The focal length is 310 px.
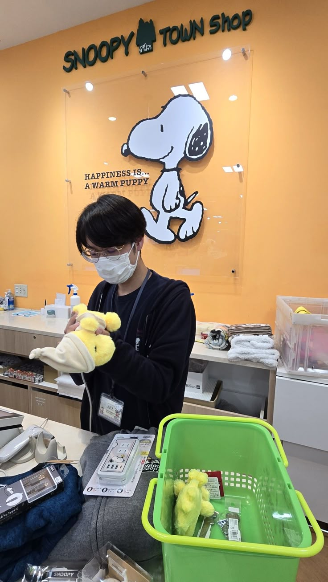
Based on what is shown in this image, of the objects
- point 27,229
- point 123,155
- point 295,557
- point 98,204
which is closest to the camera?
point 295,557

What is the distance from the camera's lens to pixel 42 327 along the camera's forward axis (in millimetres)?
2107

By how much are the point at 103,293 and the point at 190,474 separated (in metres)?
0.71

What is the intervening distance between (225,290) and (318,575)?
142 cm

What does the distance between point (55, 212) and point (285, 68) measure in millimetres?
1875

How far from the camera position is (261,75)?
1.79 metres

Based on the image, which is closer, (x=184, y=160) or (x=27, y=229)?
(x=184, y=160)

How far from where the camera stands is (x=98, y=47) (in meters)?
2.23

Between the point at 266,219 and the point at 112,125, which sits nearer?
the point at 266,219

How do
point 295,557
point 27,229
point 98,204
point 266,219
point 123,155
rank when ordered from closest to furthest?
point 295,557 → point 98,204 → point 266,219 → point 123,155 → point 27,229

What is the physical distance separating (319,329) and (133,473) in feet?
3.54

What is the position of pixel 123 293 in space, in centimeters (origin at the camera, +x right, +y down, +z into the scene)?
(-15, 1, 111)

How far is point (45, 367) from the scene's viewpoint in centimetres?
218

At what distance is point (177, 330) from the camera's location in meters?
0.93

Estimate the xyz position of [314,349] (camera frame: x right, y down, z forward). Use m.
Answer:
(0.69, 0.27, 1.43)

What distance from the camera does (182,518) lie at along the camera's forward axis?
0.54 m

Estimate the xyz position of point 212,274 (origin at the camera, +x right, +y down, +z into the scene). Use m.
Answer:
(0.32, -0.11, 2.04)

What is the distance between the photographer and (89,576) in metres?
0.52

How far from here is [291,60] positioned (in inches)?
67.7

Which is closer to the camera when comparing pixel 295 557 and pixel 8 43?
pixel 295 557

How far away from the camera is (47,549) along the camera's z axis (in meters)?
0.58

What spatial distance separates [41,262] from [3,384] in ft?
3.34

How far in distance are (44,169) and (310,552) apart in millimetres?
2805
